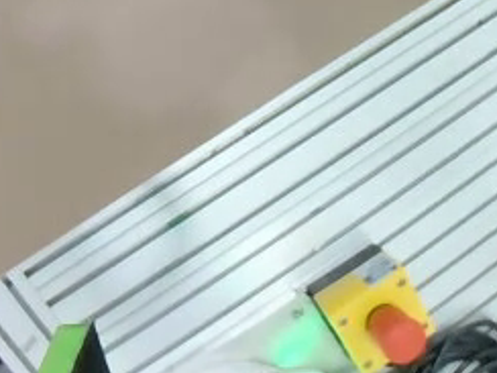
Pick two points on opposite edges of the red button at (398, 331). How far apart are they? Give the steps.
Physical size ≈ 5.2 cm
Edge pixels: (380, 305), (417, 359)
Size in pixels = √((417 − 380)² + (359 − 305)²) = 65 px
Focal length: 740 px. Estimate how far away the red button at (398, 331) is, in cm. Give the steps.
Distance from the camera = focal length × physical size ÷ size in pixels = 740 × 5.2 ÷ 65 = 59.2 cm
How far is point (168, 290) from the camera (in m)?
0.58
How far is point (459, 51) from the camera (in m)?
0.63
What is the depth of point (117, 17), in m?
0.40
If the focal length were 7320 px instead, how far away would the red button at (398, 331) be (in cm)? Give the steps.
Distance from the camera = focal length × physical size ÷ size in pixels = 7320 × 5.2 ÷ 65 = 585.6 cm
